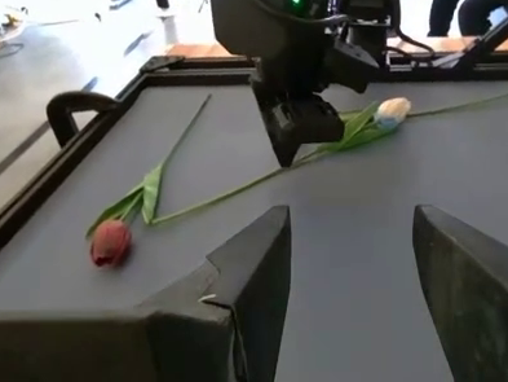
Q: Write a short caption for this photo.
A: Robot grippers over tulips on a gray work surface.
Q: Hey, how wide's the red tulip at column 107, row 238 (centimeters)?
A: 3.4 centimetres
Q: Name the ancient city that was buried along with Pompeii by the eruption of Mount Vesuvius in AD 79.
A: Herculaneum
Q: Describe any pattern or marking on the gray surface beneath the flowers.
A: The surface looks plain and smooth, with no obvious pattern.
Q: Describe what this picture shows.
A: Tulips with long green stems lie on a gray surface with a dark raised edge, with dark gripper jaws in the foreground and another piece of black robotic equipment above the surface.
